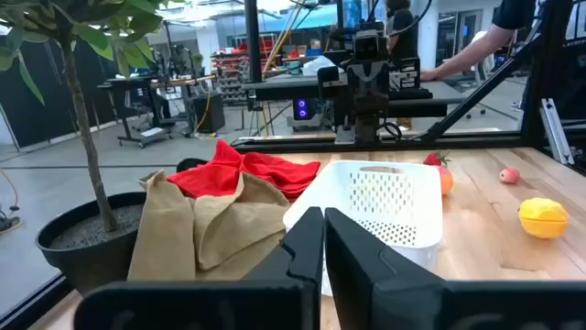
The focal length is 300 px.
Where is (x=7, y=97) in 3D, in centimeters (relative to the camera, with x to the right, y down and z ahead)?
(-330.2, -80.4, 337.1)

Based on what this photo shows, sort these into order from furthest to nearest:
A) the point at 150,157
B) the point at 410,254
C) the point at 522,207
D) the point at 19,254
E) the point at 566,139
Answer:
the point at 150,157 > the point at 19,254 > the point at 566,139 > the point at 522,207 > the point at 410,254

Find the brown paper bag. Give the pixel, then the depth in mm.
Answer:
(206,227), 323 mm

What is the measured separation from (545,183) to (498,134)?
21.6 centimetres

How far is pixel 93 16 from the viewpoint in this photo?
0.229 meters

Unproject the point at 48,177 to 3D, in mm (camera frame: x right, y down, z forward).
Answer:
(-2387, 92, 2837)

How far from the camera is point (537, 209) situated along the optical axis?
358 mm

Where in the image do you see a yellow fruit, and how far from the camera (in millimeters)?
(544, 218), 347 millimeters

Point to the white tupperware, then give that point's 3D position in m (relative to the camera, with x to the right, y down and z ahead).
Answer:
(389, 206), at (0.128, 0.053, 0.404)

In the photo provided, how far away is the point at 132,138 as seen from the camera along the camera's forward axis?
11.326 ft

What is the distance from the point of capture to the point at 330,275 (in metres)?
0.091

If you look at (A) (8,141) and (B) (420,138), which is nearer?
(B) (420,138)

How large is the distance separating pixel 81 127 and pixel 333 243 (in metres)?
0.292

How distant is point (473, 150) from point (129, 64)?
665mm

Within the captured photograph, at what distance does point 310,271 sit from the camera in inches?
2.40

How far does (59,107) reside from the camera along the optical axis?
12.248 feet

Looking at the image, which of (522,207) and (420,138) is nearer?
(522,207)

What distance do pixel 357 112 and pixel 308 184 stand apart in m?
0.262

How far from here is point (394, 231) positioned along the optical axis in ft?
1.189

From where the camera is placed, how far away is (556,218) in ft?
1.131
